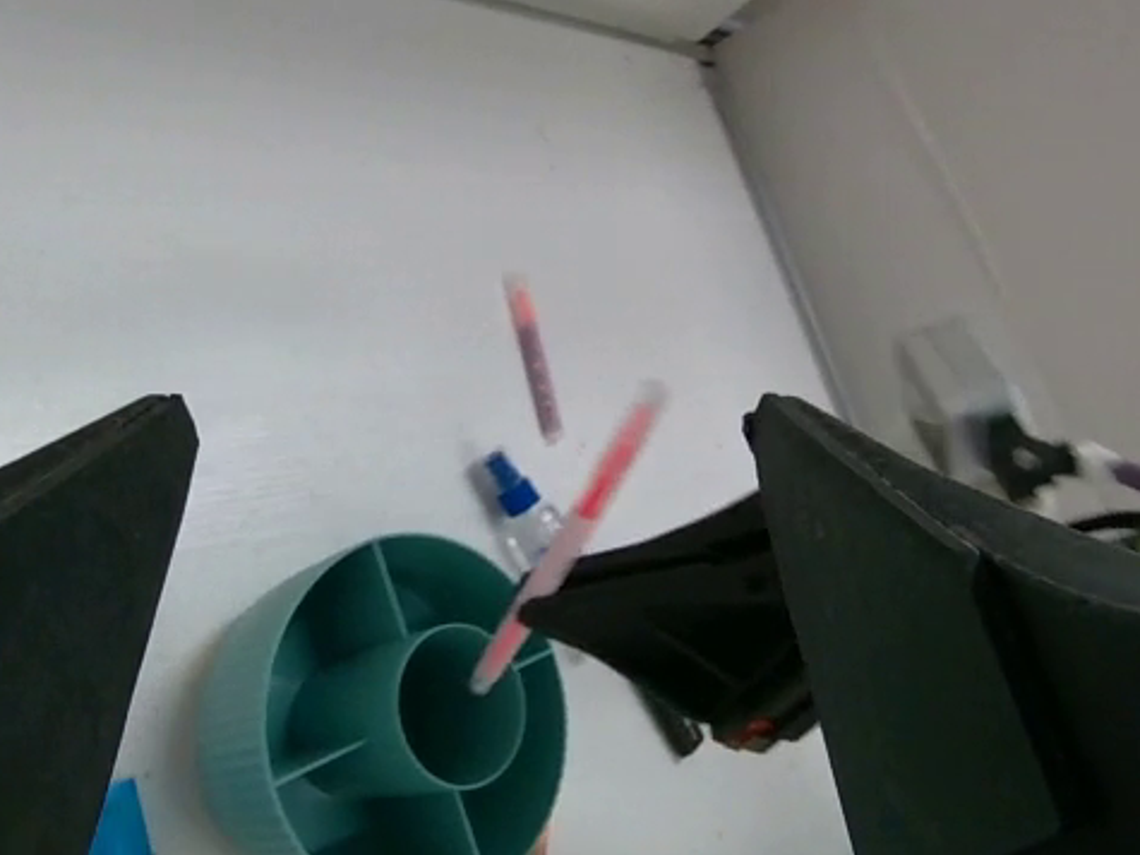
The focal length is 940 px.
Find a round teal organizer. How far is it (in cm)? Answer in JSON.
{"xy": [349, 748], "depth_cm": 36.3}
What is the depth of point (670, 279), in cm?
77.5
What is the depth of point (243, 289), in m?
0.526
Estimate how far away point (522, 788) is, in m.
0.417
